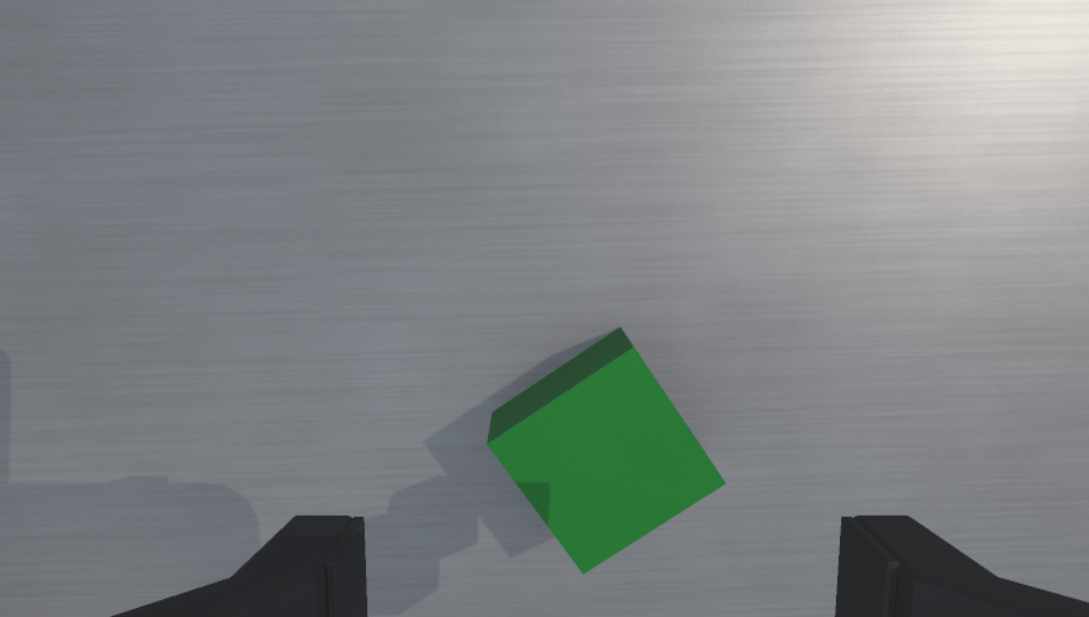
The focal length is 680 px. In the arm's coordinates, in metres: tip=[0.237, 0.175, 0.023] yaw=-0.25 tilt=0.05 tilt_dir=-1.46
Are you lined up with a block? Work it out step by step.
Block: at (601, 451)
Where the gripper would land: (574, 427)
Error right in the image ≈ 0.007 m
Error up in the image ≈ -0.007 m
Image right, in the arm's axes = (cos(yaw), sin(yaw)) = (cos(-0.25), sin(-0.25)) = (0.969, -0.247)
Image up, in the arm's axes = (-sin(yaw), cos(yaw)) = (0.247, 0.969)
Move = error right × image right + error up × image up = 0.007 × (0.969, -0.247) + (-0.007) × (0.247, 0.969) = (0.005, -0.009) m
New position = tip + move = (0.237, 0.175) + (0.005, -0.009) = (0.242, 0.166) m
Distance to move = √(0.005² + (-0.009)²) = 0.010 m
Lined up (within 0.02 m)? 0.010 < 0.02, so yes
